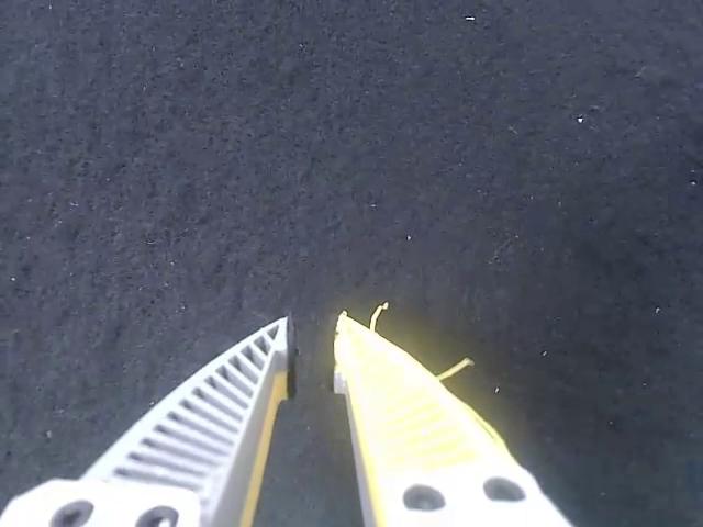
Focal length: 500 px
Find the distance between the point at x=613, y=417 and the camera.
Estimated at 153 millimeters.

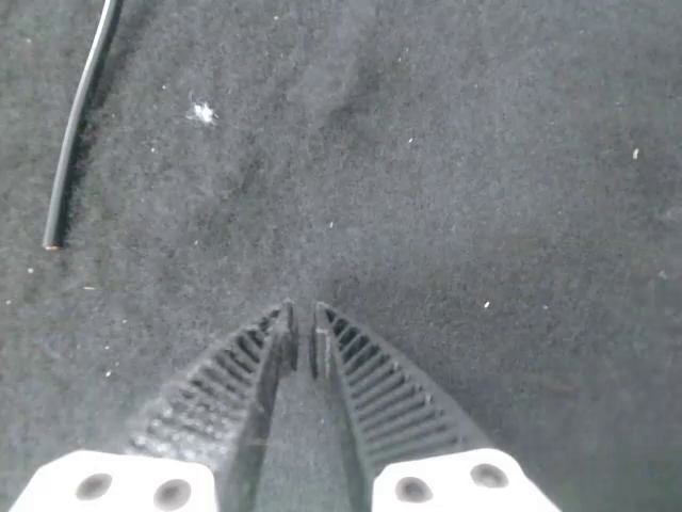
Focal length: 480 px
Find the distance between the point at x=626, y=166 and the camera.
Estimated at 132 millimeters.

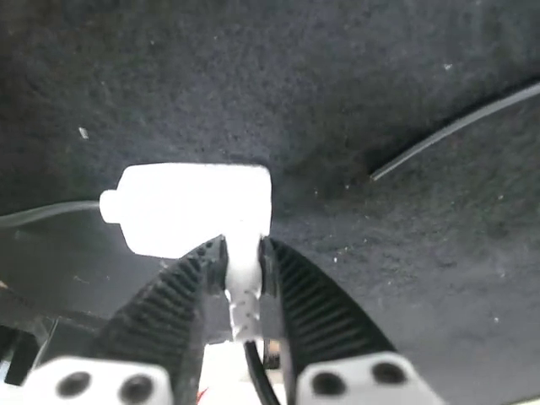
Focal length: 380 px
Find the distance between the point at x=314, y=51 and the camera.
Estimated at 96 millimeters.

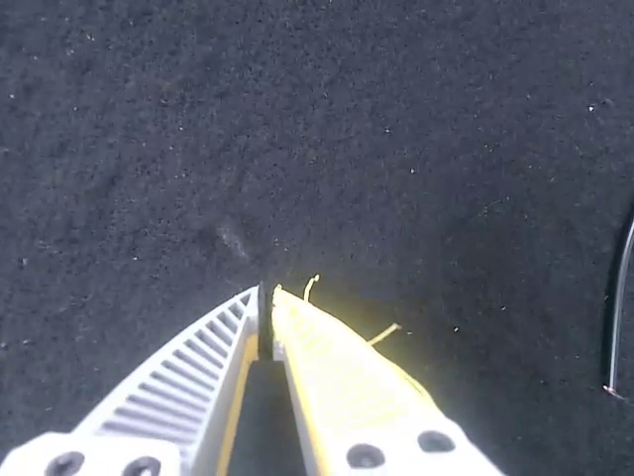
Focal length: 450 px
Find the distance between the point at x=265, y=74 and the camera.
Estimated at 165 millimeters.

